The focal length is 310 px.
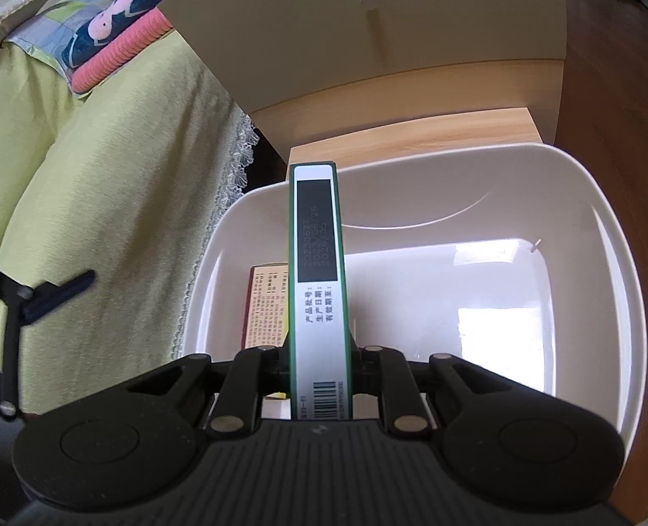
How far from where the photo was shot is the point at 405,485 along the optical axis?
0.041 m

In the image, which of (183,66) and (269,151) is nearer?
(183,66)

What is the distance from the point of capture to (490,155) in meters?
0.170

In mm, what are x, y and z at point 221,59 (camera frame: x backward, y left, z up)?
(-275, 111, 221)

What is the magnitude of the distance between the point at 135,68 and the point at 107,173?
0.244 meters

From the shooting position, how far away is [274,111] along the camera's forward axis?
1.142 feet

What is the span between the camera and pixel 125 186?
316 mm

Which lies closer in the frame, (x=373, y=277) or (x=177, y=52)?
(x=373, y=277)

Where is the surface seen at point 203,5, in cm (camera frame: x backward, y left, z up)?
(-21.1, 11.7, 25.1)

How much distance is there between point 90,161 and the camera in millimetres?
283

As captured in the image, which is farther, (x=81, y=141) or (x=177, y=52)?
(x=177, y=52)

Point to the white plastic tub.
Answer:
[612, 258]

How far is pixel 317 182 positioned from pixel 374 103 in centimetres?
26.9

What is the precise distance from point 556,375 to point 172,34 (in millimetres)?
787

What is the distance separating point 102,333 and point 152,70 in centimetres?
38.6

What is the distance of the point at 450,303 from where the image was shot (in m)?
0.245

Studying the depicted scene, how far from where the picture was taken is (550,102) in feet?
0.845

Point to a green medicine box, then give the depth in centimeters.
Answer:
(316, 283), 9.6 centimeters

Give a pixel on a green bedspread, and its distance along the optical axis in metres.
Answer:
[94, 199], 0.282 metres

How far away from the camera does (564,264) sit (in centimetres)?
18.4

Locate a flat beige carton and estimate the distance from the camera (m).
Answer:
[265,304], 0.232 m
